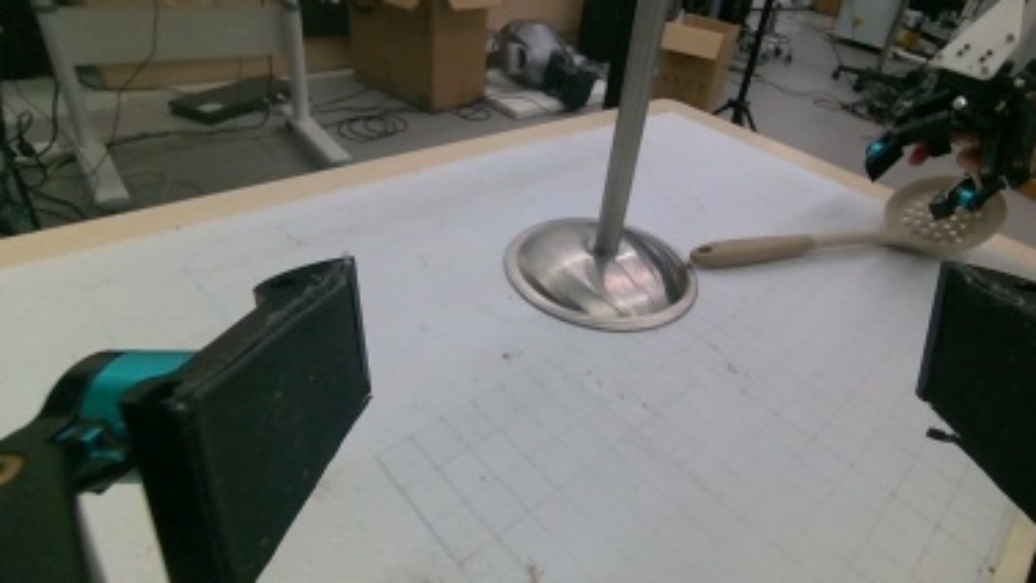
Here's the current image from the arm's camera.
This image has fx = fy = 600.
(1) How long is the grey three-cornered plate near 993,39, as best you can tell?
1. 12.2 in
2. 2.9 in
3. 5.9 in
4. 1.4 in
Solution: 2.
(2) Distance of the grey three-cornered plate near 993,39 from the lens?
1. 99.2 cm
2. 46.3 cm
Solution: 2.
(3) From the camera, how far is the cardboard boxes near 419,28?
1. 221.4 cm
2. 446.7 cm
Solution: 1.
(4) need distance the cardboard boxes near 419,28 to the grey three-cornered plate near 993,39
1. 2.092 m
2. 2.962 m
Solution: 1.
